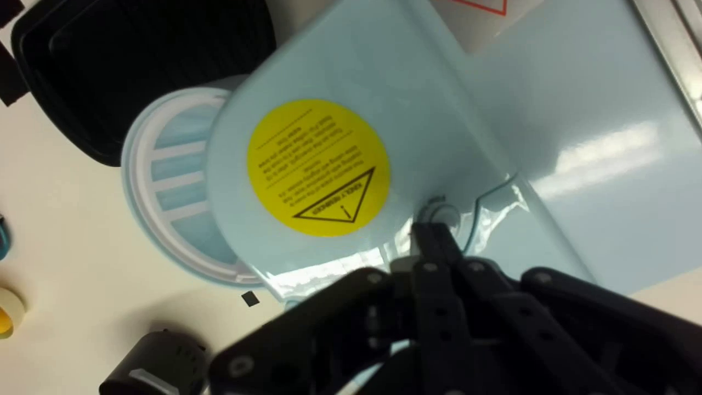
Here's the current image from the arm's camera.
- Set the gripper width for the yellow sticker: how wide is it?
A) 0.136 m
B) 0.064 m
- B
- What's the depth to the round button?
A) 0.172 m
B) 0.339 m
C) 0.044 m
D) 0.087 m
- A
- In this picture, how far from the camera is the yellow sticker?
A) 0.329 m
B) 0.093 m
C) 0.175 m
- C
